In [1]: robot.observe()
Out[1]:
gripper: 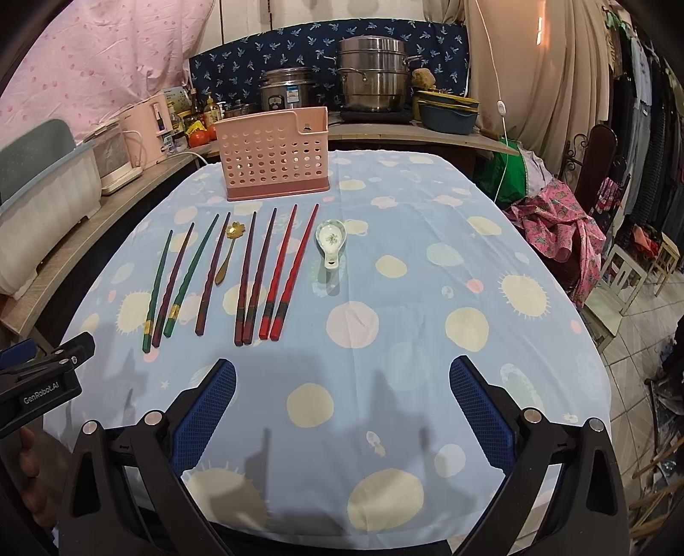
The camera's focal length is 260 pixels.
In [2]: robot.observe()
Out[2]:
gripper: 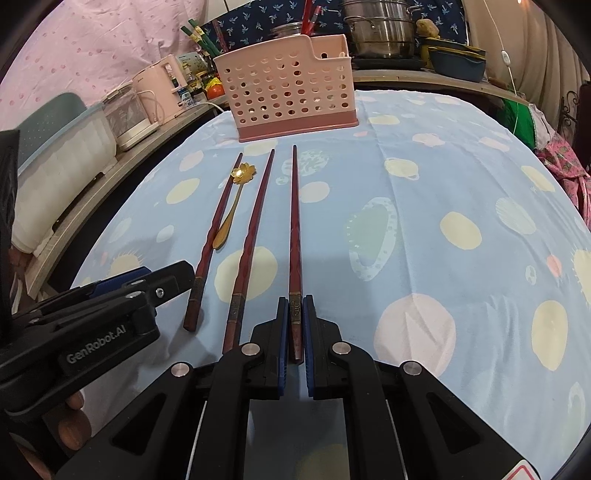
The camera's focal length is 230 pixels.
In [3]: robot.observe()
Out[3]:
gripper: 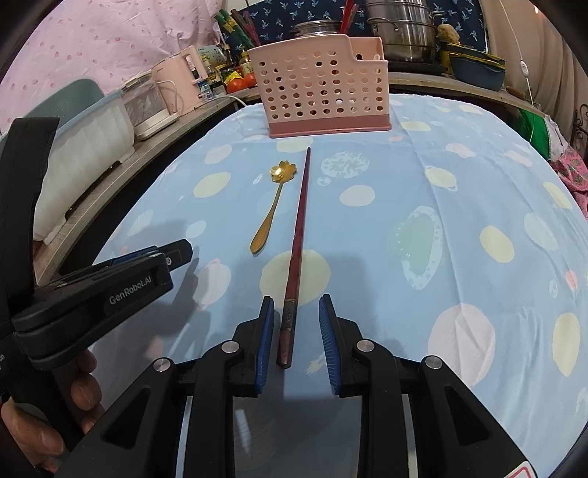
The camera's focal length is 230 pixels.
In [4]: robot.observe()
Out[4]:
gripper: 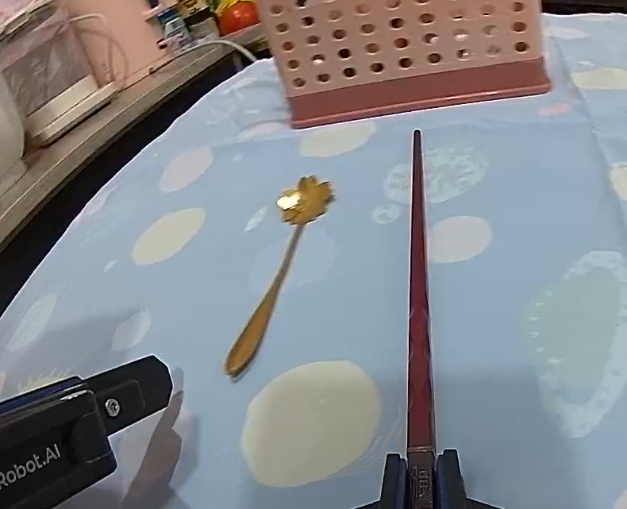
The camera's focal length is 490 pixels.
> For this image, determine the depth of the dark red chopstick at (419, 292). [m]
Approximately 0.165 m.
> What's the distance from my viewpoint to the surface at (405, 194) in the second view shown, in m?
Approximately 0.167 m.
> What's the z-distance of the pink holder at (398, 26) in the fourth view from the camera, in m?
Approximately 0.292 m.
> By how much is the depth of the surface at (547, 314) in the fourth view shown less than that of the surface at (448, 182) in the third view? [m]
0.030 m.
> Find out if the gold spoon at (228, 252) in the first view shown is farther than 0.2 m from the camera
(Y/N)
Y.
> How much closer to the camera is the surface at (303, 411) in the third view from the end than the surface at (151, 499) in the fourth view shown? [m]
0.056 m.
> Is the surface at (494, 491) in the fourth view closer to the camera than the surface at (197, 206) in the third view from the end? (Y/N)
Y.
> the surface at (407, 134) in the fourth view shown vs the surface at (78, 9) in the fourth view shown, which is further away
The surface at (78, 9) in the fourth view shown.
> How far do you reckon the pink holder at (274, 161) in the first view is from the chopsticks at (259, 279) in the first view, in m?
Approximately 0.228 m.
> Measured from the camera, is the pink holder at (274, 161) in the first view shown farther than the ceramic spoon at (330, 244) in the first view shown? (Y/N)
Y.
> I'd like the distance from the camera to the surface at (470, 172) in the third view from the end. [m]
Approximately 0.168 m.
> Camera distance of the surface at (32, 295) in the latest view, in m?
Approximately 0.323 m.
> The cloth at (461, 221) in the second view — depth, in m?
Approximately 0.137 m.
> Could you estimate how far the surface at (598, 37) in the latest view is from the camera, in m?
Approximately 0.365 m.
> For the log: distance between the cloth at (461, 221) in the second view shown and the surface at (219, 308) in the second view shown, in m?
Approximately 0.181 m.
